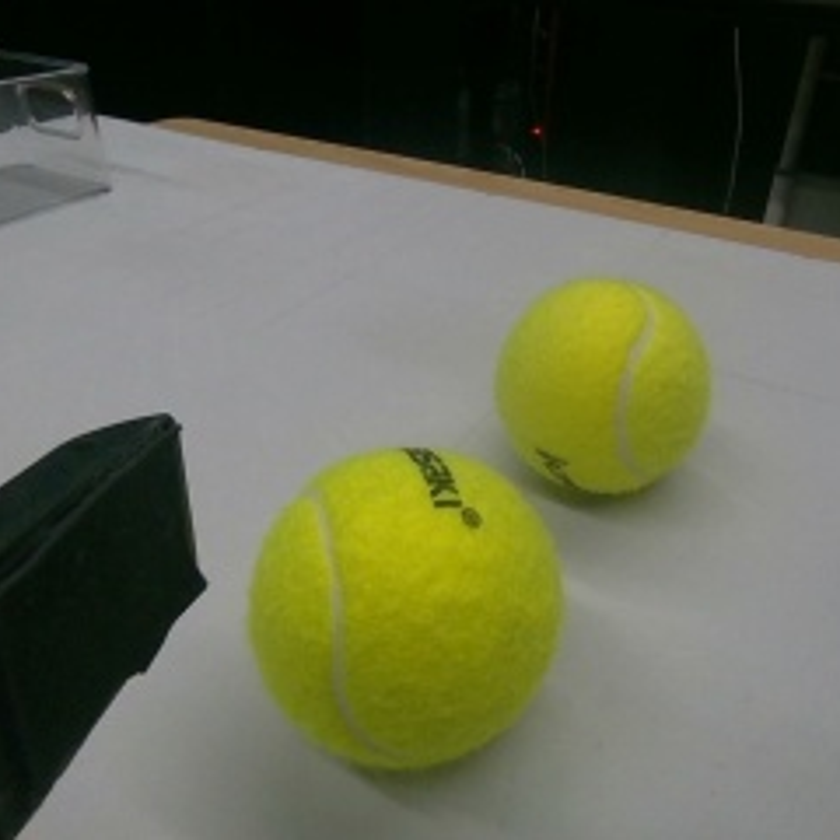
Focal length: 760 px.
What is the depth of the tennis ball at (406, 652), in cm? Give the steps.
Real span ≈ 6.2 cm
Edges: (406, 449), (406, 768)
Apparent span = 768 − 449 = 319 px
Depth = focal length × real span / apparent span = 760 × 6.2 / 319 = 14.8 cm
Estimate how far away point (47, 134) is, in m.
0.426
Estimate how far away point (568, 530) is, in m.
0.232
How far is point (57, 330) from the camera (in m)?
0.325
